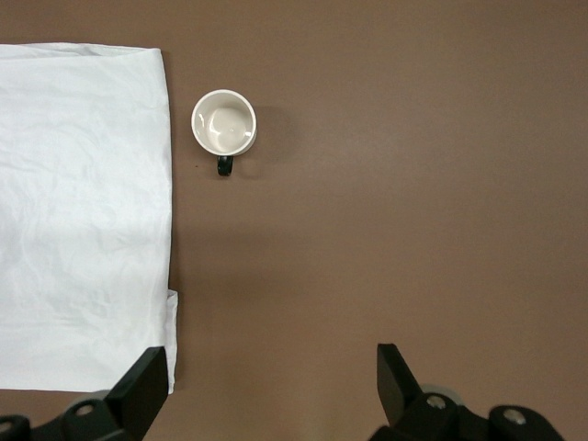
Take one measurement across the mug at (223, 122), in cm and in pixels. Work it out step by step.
Real size ≈ 10.1 cm
Edges: (205, 94), (243, 153)
Apparent size = sqrt((243 - 205)^2 + (153 - 94)^2) = 70 px
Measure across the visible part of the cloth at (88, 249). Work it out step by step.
Real size ≈ 59.1 cm
Edges: (88, 44), (88, 390)
Apparent size = 390 - 44 = 346 px
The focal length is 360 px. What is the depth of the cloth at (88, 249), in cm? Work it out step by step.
Depth = focal length * real size / apparent size = 360 * 59.1 / 346 = 61.5 cm
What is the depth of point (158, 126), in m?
0.595
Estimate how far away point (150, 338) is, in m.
0.612
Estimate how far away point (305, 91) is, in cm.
59.2
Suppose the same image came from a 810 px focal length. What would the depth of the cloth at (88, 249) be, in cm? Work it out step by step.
Depth = focal length * real size / apparent size = 810 * 59.1 / 346 = 138.4 cm
